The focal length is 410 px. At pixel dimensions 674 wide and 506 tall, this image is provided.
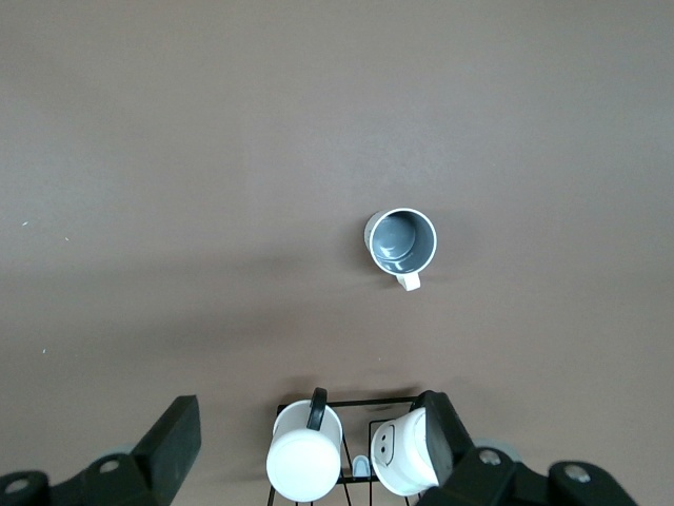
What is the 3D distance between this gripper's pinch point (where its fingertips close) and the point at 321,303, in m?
0.43

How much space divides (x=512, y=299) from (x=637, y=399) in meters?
0.27

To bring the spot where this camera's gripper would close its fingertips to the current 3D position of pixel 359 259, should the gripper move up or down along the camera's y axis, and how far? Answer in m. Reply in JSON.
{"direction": "up", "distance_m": 0.052}

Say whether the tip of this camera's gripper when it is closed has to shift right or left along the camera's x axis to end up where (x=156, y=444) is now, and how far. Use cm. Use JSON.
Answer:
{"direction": "left", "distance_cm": 4.2}

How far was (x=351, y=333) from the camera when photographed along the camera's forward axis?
1.989 feet

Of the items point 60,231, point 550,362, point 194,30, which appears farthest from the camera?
point 550,362

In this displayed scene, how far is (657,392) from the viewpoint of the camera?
0.64 metres

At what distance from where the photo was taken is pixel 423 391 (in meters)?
0.62

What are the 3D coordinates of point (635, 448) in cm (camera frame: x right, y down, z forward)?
(47.5, 31.1, 64.8)

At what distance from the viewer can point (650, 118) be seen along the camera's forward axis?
0.57 metres

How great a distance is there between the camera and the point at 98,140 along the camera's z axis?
0.55 m

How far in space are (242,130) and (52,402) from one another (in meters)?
0.50

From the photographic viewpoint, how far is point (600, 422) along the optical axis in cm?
64.0

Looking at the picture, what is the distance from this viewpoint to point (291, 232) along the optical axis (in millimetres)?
581

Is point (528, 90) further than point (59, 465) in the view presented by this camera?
No

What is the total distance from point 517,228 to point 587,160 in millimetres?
136

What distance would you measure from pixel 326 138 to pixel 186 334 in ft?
1.15

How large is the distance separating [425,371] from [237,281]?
313 millimetres

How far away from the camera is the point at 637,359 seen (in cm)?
62.5

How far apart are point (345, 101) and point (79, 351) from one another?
1.738 feet

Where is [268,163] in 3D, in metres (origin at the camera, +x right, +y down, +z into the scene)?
(-0.099, -0.126, 0.566)

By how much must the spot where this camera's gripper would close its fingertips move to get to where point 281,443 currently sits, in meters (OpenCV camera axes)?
(-0.056, 0.157, 0.302)

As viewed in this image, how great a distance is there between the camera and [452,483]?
3.69 inches

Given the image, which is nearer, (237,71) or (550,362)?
(237,71)

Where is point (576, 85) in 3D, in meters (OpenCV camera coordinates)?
(0.329, -0.234, 0.561)

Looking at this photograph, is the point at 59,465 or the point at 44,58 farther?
the point at 59,465

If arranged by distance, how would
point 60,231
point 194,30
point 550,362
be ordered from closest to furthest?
point 194,30 → point 60,231 → point 550,362
